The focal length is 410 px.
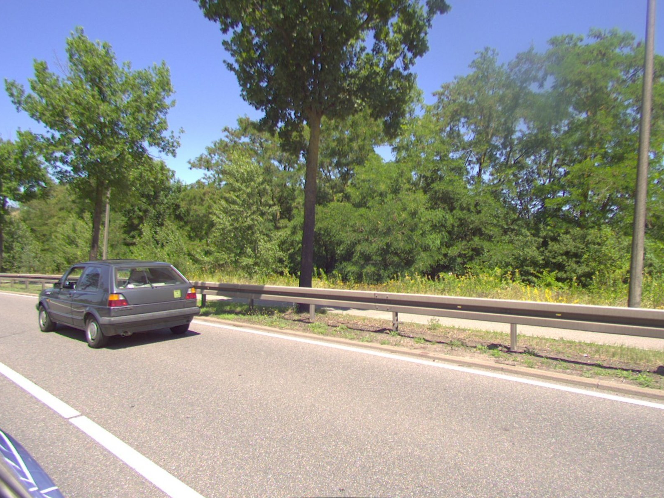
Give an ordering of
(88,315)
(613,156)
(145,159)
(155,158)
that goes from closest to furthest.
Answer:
(88,315) < (145,159) < (155,158) < (613,156)

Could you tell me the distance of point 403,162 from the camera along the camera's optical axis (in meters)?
22.9

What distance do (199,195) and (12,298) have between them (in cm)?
1829

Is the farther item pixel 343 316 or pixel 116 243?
pixel 116 243

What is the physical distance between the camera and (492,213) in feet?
59.1

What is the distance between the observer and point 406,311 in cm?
647

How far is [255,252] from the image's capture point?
23854 mm

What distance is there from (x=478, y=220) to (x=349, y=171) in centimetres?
917

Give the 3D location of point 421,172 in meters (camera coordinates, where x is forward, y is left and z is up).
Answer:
(19.43, -4.26, 3.52)

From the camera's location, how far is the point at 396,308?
6609 millimetres

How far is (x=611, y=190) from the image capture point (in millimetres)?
17167

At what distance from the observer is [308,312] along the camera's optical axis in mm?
9350

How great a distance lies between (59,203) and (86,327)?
4894cm

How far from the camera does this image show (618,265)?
1265 centimetres

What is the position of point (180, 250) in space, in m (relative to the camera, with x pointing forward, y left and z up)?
(24.58, 8.89, -0.05)

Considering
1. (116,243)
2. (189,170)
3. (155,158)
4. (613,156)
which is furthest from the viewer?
(116,243)

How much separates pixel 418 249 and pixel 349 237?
10.7 ft

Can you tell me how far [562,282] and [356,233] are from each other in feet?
27.7

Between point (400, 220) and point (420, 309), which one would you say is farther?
point (400, 220)

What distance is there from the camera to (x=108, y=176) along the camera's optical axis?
16539 mm

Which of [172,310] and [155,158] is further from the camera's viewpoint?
[155,158]

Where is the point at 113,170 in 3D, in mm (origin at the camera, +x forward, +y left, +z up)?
(16770, 8699, 3028)

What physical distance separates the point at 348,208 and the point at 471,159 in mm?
9187
